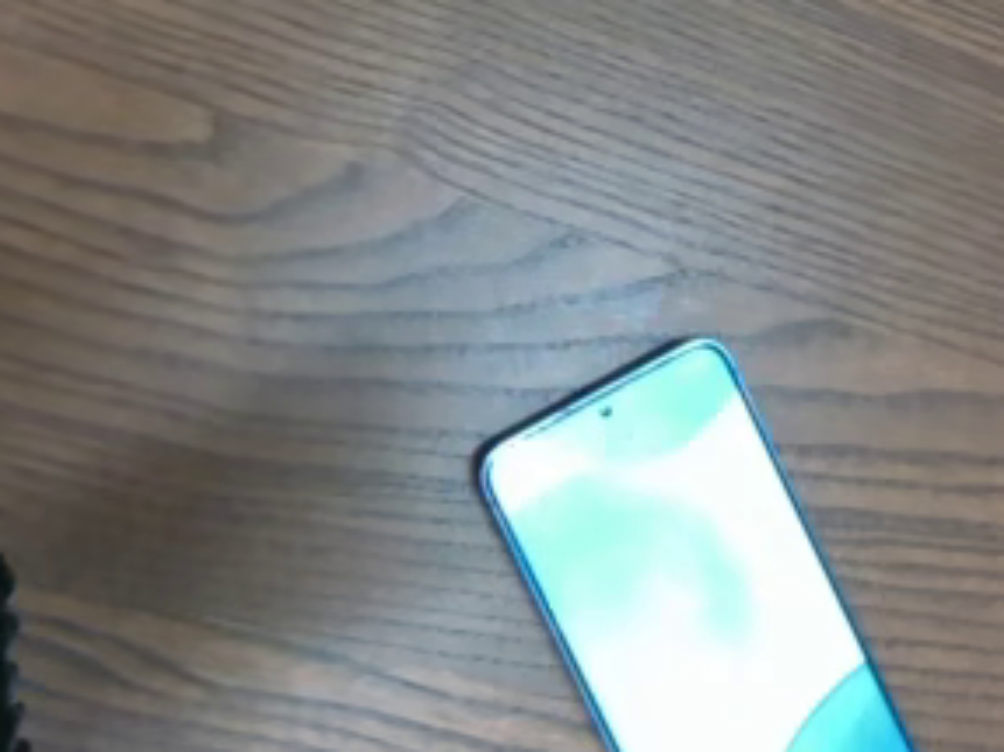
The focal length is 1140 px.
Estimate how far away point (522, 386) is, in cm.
30.2
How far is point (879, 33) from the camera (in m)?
0.339
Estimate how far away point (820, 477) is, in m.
0.321
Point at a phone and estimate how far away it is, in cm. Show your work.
Location: (638, 494)
Edge pixels: (588, 701), (834, 584)
Span in the image = sqrt((834 - 588)^2 + (701 - 584)^2) = 272 px
Actual span: about 7.3 cm
Distance from the camera = focal length * actual span / span in the image = 1140 * 7.3 / 272 = 30.6 cm
